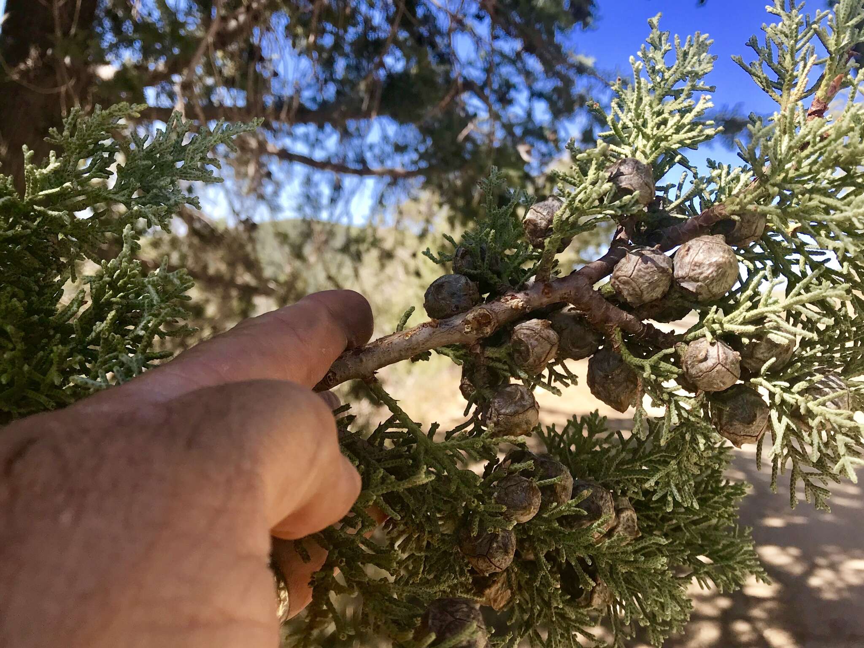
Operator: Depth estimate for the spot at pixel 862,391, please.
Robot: approx. 22.7cm
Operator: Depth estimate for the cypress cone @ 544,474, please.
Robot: approx. 24.5cm
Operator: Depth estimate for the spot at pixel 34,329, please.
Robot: approx. 21.5cm
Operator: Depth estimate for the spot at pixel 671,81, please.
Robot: approx. 26.9cm
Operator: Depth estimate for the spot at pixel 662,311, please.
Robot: approx. 24.8cm
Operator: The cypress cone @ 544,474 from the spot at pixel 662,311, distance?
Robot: approx. 7.2cm
